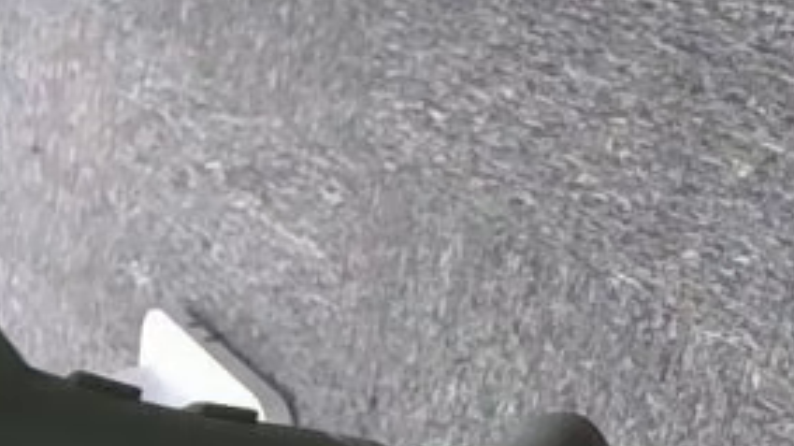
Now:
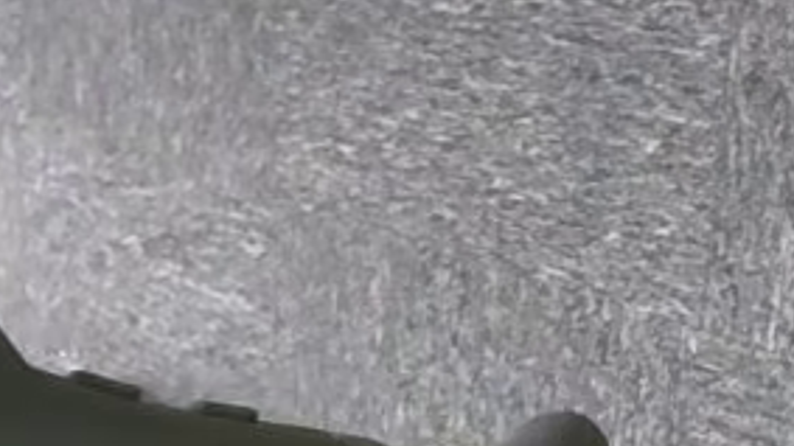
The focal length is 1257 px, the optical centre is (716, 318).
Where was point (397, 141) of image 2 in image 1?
[487, 117]
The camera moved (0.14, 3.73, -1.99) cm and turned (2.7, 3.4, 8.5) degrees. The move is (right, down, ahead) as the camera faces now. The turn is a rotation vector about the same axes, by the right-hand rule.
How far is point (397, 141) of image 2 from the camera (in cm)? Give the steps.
Match in image 1: (487, 117)
Lens distortion: small
With the camera's turn undone = (487, 117) rotated by (-2.7, -3.4, -8.5) degrees = (388, 217)
Parallax in y = 217 - 141 = 76 px
Pixels from centre = 217 - 318 = -101 px
Depth = (focal length · move down - pixels from centre · move ahead) / parallax = (1257 · 3.73 - (-101) · (-1.99)) / 76 = (4688.61 - 200.99) / 76 = 4487.62 / 76 = 59.0 cm
